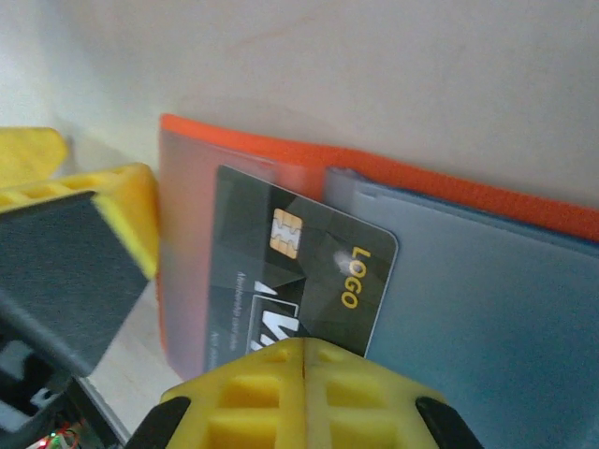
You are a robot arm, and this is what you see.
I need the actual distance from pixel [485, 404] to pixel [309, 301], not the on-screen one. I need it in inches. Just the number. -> 1.8
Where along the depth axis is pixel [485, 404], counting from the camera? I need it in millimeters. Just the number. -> 78
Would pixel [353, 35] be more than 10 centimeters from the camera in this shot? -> No
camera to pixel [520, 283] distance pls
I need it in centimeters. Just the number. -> 6.8
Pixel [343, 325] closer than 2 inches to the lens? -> No
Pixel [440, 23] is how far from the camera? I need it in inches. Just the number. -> 2.7
